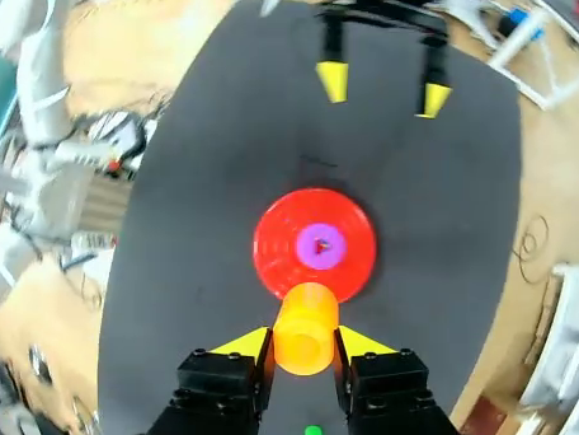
Find the depth of the orange cylinder at (305, 330).
105 mm

What's the distance from my viewpoint to point (158, 211)?
410 mm

What margin of depth does point (522, 270) have over point (365, 377)?
935 mm

Taking depth into account, what's the distance between the orange cylinder at (305, 330) and point (413, 330)?
338 mm

Find the distance between point (382, 146) and the camera.
395 mm

how far is it point (365, 377) to point (522, 270)
1541 mm

